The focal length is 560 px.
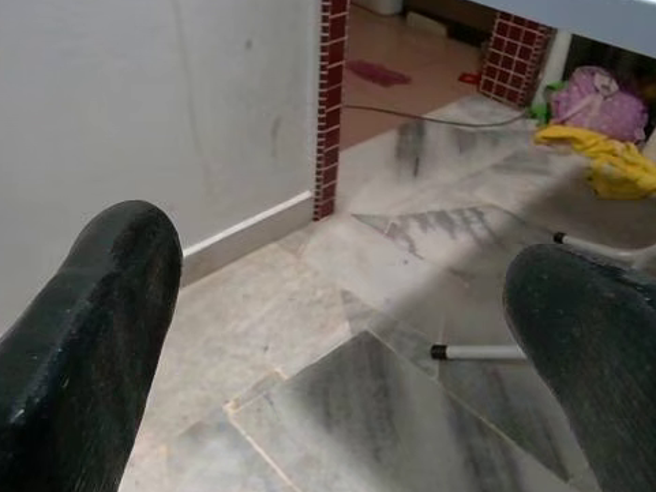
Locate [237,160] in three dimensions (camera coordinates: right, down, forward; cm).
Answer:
(-17.6, -17.0, 107.8)

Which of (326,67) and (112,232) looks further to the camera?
(326,67)

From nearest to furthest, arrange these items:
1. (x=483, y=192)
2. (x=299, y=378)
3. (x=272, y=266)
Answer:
(x=299, y=378) < (x=272, y=266) < (x=483, y=192)

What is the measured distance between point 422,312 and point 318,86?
50.3 cm

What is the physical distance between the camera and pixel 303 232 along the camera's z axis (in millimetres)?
1288

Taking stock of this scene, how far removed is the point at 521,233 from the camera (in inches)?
52.50

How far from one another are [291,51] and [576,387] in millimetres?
1033

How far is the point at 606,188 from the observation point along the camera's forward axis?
4.781 feet

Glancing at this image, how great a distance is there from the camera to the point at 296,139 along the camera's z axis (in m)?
1.161

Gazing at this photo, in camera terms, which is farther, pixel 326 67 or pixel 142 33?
pixel 326 67

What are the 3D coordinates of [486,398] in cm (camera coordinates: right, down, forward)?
(27.8, 26.8, 99.5)

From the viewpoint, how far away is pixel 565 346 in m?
0.089

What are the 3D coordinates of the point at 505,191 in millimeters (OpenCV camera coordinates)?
(464, -145, 1458)

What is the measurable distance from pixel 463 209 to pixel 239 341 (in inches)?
26.29

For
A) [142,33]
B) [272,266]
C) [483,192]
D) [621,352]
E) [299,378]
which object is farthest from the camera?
[483,192]

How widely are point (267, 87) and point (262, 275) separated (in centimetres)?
38.9

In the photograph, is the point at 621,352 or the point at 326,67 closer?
the point at 621,352

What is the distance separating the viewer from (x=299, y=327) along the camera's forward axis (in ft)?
3.558

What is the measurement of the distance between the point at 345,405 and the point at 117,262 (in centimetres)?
93.4

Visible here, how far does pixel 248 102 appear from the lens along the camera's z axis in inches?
40.48

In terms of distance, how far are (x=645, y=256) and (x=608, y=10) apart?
2.599 ft

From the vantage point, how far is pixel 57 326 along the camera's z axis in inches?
2.50

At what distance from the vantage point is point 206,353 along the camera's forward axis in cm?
102.4
